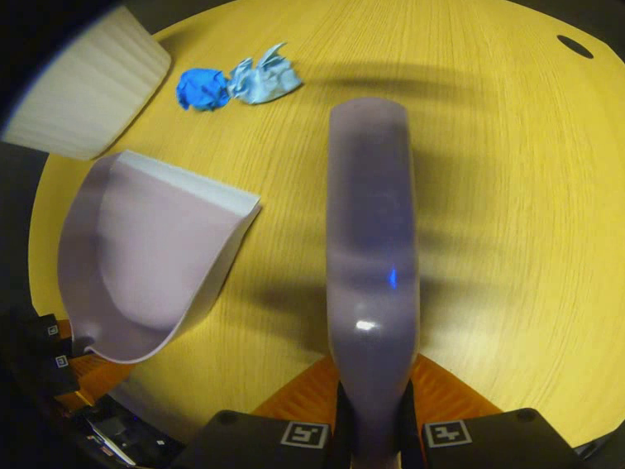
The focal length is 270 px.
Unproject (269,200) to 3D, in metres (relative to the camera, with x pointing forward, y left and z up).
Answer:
(0.163, 0.028, 0.024)

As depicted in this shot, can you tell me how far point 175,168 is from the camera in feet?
0.645

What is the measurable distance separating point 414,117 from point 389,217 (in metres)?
0.100

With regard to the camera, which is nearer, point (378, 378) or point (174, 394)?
point (378, 378)

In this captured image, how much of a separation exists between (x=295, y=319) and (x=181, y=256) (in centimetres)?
10.0

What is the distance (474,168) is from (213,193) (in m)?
0.171

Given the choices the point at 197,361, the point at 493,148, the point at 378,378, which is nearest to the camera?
the point at 378,378

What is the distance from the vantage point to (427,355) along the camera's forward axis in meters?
0.120

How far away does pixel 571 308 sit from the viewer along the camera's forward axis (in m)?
0.094

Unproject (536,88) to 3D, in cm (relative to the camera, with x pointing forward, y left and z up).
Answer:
(11.5, -15.7, 13.4)

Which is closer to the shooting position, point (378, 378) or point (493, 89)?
point (378, 378)

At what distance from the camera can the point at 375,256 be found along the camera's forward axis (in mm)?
85

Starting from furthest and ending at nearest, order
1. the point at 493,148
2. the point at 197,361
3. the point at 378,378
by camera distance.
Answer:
the point at 197,361, the point at 493,148, the point at 378,378

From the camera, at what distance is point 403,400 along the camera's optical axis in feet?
0.250

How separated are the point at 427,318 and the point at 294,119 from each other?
16.5 cm

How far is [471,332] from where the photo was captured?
0.114 m

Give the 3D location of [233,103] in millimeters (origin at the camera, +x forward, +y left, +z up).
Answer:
(188, 71, 121)

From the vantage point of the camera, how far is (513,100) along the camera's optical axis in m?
0.121

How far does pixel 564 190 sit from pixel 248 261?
8.13 inches

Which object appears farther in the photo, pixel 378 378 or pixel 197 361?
pixel 197 361

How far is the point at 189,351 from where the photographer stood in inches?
6.77

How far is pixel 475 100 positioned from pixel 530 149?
52mm

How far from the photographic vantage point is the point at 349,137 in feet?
0.309
